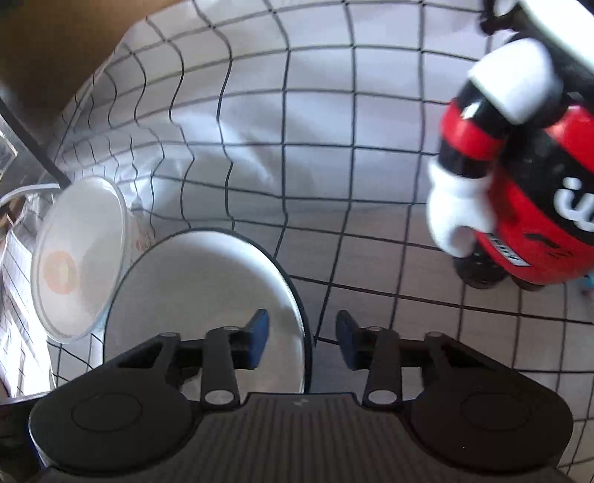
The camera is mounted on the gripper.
Q: The spot at (508, 214) and the spot at (250, 22): which one is nearer to the camera?
A: The spot at (508, 214)
Q: Please verify whether the lens is less than 6 centimetres from the spot at (372, 35).
A: Nope
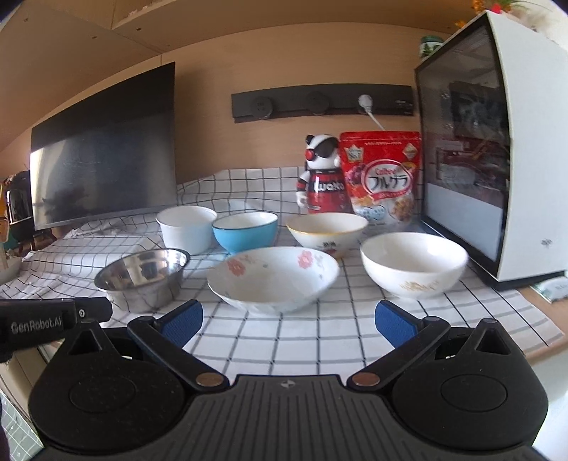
Q: The spot at (289, 171) and the spot at (171, 276): which one is nearer to the camera?
A: The spot at (171, 276)
Q: Please verify whether the lens is less than 45 centimetres from the spot at (403, 137).
A: Nope
